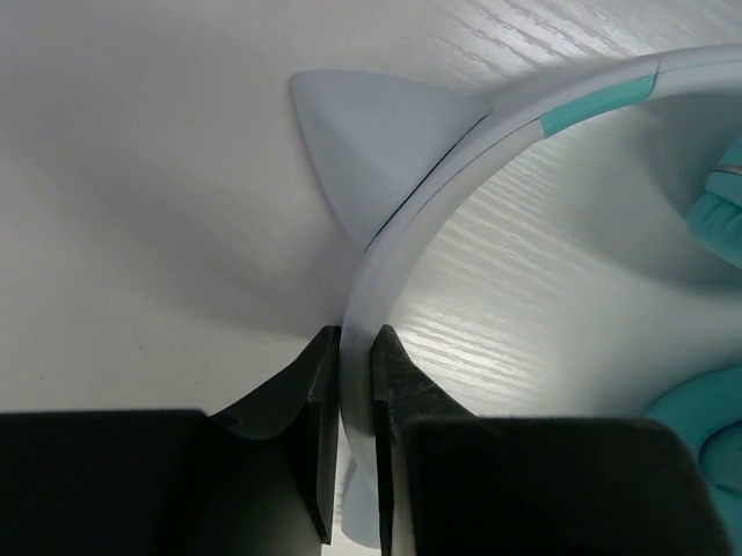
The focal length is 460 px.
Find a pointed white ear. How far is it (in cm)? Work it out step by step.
Location: (377, 132)
Edges: (307, 72), (424, 176)
Span in pixels = √((424 - 307)² + (176 - 72)²) = 157 px
Actual span ≈ 4.0 cm
Depth = focal length × actual span / span in pixels = 460 × 4.0 / 157 = 11.7 cm
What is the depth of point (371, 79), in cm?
10.9
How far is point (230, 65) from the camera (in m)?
0.115
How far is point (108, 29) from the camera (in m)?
0.110
